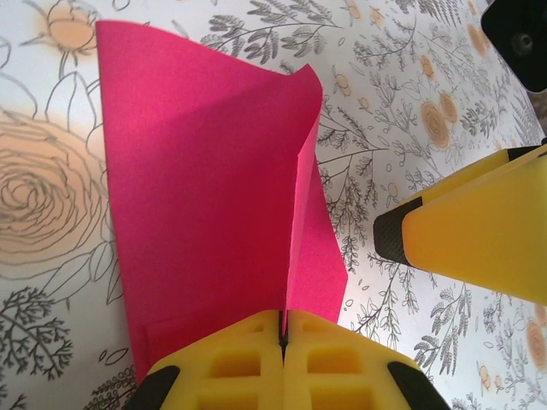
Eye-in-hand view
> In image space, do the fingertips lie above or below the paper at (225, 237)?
The fingertips appear below the paper at (225, 237) in the image.
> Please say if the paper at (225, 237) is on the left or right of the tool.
Left!
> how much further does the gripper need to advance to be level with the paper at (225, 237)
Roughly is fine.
The paper at (225, 237) is 3 cm ahead.
